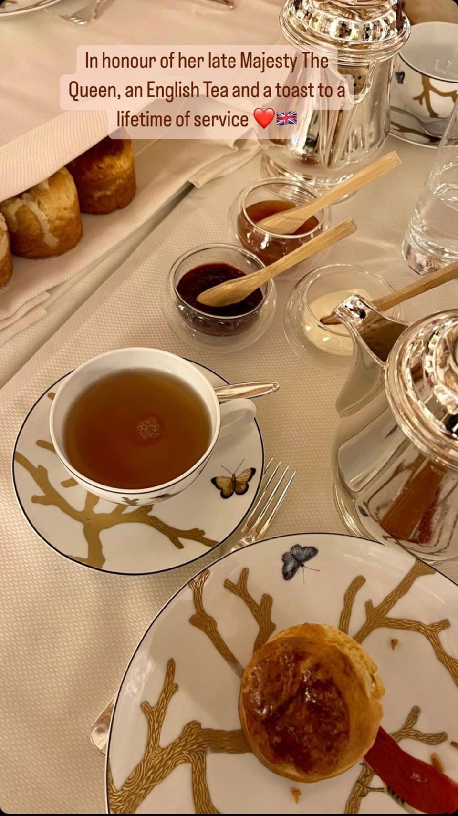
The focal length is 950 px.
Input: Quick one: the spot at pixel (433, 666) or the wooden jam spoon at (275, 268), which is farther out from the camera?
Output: the wooden jam spoon at (275, 268)
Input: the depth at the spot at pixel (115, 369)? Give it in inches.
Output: about 20.8 inches
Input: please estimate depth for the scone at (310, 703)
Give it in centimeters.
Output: about 43.7 centimeters
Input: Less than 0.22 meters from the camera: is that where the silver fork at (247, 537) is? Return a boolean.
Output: false
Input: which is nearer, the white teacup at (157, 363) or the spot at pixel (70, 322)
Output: the white teacup at (157, 363)
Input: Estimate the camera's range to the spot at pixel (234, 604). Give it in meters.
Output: about 0.465 meters
